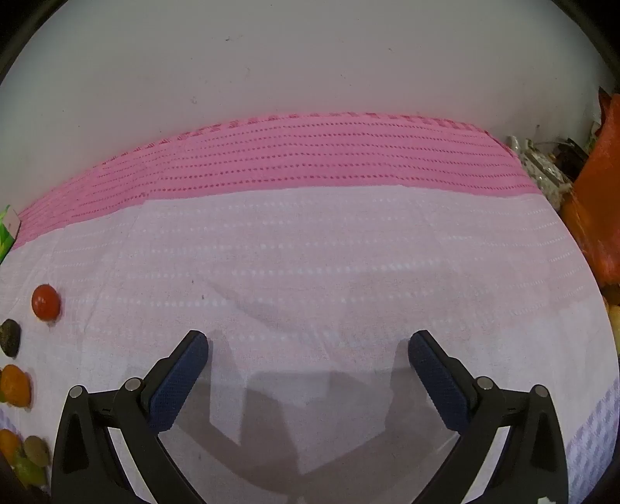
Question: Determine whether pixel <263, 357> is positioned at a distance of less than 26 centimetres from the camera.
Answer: Yes

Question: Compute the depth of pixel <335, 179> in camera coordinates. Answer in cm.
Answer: 18.7

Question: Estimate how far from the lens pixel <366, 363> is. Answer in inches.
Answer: 4.2

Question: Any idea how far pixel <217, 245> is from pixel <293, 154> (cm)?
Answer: 11.7

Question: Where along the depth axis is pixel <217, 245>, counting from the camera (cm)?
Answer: 14.8

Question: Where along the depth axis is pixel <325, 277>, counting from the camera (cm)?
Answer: 13.5

